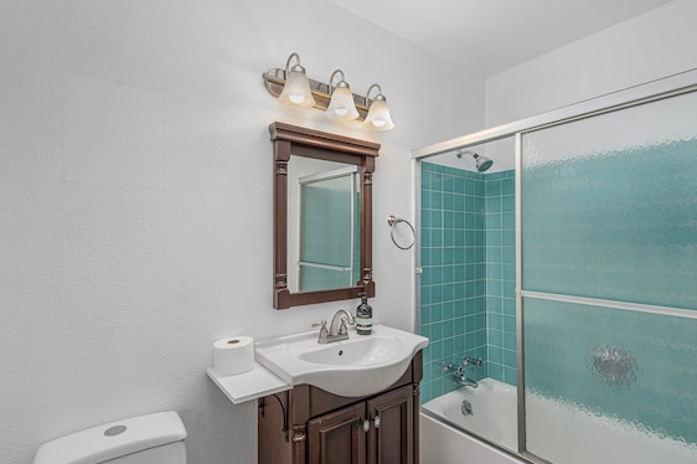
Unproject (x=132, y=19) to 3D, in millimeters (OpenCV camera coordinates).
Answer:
(-768, -753, 1275)

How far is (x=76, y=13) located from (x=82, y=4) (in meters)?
0.04

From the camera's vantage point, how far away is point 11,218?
1057mm

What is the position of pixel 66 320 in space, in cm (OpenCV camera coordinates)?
(-90, 28, 113)

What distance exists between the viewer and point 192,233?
1364 millimetres

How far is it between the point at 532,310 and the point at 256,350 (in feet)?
4.04

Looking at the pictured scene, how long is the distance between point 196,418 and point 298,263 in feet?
2.37

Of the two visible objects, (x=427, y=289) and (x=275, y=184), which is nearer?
(x=275, y=184)

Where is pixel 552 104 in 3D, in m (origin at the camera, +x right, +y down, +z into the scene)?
(1.31, -0.81, 2.32)

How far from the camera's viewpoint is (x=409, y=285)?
83.6 inches

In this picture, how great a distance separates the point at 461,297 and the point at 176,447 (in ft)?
6.18

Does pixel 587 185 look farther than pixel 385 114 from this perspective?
No

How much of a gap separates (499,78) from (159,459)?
2892 mm

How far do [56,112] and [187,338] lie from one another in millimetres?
867

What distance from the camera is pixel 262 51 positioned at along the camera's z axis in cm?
157

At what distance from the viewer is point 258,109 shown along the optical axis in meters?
1.54

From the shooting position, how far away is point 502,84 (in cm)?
258

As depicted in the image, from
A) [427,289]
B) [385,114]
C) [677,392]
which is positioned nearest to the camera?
[677,392]

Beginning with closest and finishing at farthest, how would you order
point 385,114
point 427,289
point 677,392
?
point 677,392
point 385,114
point 427,289

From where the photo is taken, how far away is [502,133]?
1729 millimetres

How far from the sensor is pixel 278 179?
156cm

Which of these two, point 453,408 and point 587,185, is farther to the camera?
point 453,408

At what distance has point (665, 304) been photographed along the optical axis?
1.28 m
